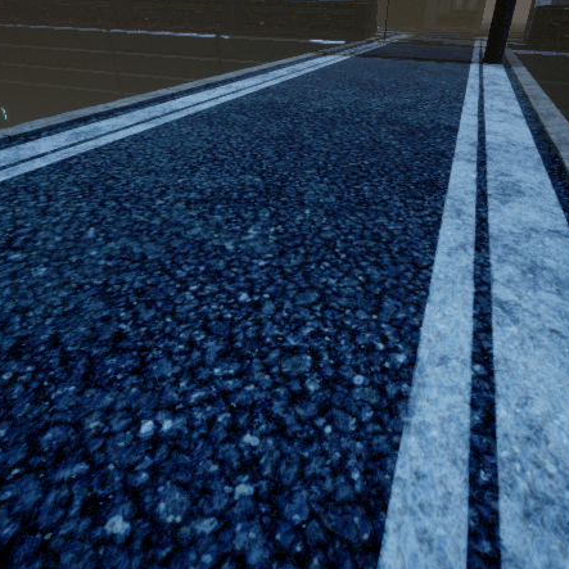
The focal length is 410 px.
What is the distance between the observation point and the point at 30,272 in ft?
6.21

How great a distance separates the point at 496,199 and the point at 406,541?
7.23 feet

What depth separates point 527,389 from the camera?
127 centimetres

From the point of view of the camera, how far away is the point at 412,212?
2355 millimetres

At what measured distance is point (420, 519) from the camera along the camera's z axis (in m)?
0.97

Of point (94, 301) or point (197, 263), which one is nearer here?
point (94, 301)

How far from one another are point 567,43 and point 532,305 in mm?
17553

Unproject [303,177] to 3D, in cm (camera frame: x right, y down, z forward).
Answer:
(15, -75, 284)

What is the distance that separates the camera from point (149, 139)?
143 inches

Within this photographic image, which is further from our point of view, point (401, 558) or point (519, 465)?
point (519, 465)

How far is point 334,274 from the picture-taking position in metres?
1.83

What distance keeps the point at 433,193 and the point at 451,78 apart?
552 centimetres

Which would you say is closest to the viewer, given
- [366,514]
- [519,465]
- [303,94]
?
[366,514]

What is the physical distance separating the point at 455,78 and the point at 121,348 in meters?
7.46

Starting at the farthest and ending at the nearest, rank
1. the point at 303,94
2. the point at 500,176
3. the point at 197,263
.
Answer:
the point at 303,94
the point at 500,176
the point at 197,263

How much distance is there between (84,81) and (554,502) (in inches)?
1040

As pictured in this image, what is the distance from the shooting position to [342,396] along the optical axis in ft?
4.19

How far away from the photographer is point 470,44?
545 inches

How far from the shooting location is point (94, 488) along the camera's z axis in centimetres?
108

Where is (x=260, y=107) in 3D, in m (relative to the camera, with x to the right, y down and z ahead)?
(-0.27, -2.09, 4.76)

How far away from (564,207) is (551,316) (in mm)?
1319

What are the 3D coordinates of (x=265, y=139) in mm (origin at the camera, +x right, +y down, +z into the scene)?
(-158, -1308, 3638)

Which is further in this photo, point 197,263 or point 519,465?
point 197,263
